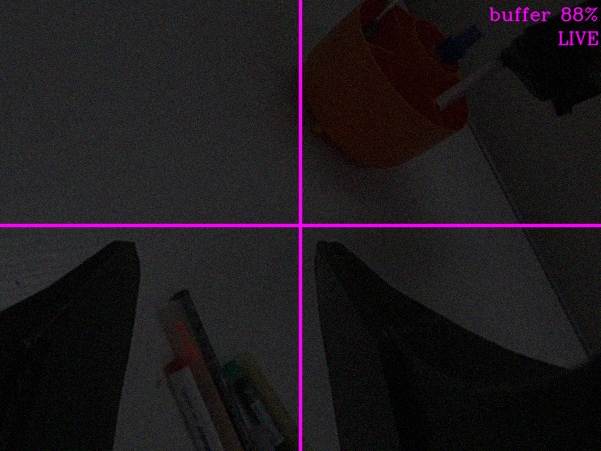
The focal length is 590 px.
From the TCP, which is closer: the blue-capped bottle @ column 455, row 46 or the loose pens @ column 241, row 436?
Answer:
the loose pens
